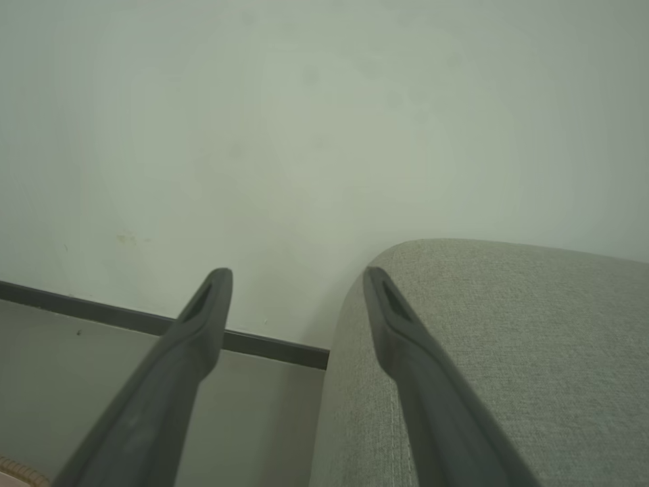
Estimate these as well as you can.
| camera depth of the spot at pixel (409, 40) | 33.3 cm. |
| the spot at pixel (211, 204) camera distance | 45.7 cm. |
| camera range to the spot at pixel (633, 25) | 29.5 cm. |
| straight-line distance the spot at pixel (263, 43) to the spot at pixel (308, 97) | 6.9 cm. |
